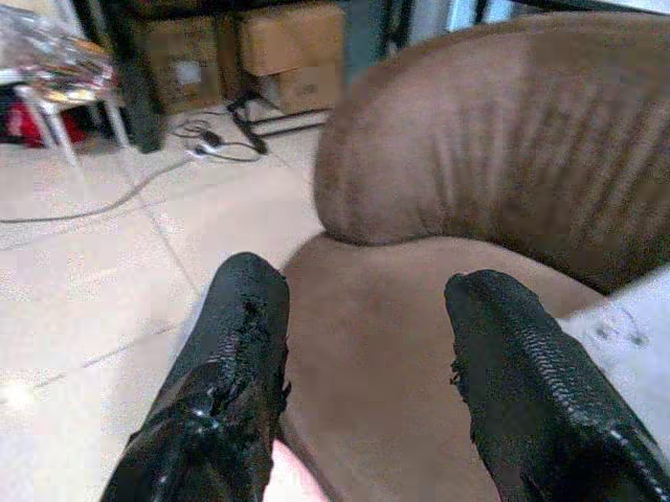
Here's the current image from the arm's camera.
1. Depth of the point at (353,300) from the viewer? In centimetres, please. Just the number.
64.3
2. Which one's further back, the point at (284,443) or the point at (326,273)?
point at (326,273)
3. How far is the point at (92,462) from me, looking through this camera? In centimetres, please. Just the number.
85.4
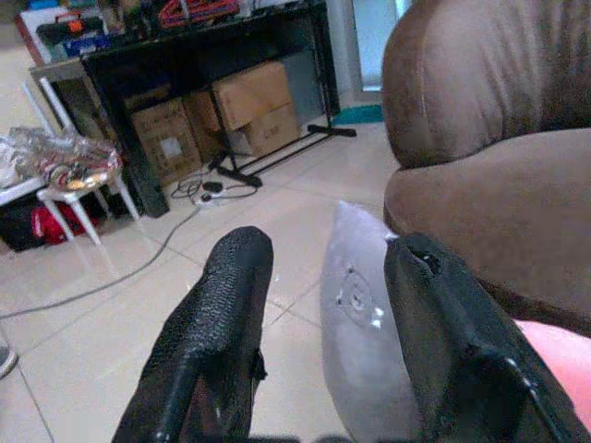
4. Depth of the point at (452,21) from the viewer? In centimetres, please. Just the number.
70.8
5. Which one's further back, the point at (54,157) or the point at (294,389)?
point at (54,157)
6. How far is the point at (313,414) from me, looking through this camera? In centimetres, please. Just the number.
77.0
